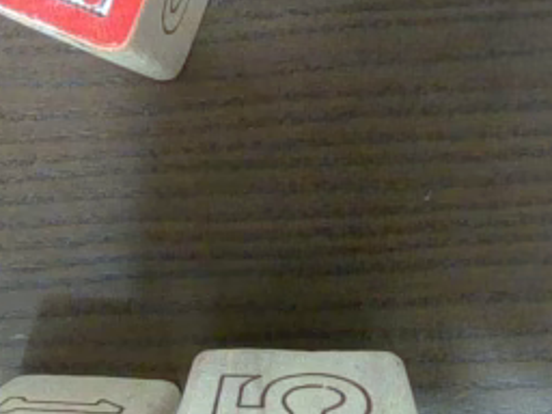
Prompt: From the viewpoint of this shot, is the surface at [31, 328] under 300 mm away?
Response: Yes.

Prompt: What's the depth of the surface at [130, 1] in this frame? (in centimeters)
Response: 8.6 cm.

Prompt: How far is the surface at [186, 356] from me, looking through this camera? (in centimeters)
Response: 11.8 cm.

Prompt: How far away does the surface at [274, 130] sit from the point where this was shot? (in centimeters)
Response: 11.6 cm.

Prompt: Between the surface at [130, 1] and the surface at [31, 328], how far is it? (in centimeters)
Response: 6.2 cm.

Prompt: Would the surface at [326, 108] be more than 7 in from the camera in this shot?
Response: No.

